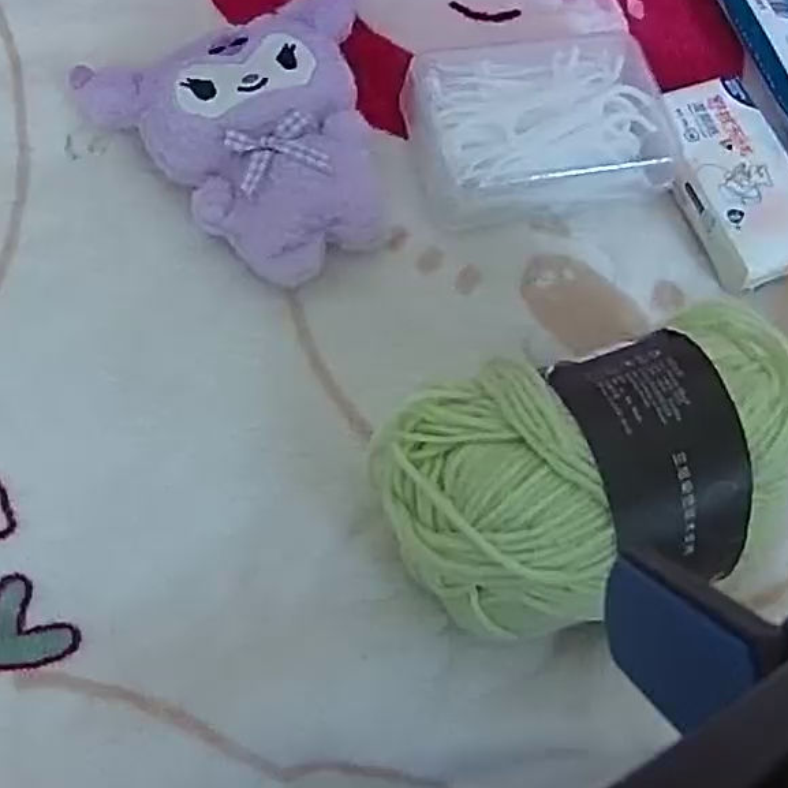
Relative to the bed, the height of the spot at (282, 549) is 0.0cm.
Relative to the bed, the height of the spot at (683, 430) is 6.9cm.
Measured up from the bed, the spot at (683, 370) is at 6.5cm.
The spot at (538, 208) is 0.0cm above the bed.
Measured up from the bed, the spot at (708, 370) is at 6.6cm.
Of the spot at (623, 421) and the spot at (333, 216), the spot at (333, 216) is lower.
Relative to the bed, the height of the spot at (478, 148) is 2.3cm.
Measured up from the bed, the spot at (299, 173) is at 2.7cm.
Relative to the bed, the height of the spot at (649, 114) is 2.2cm.
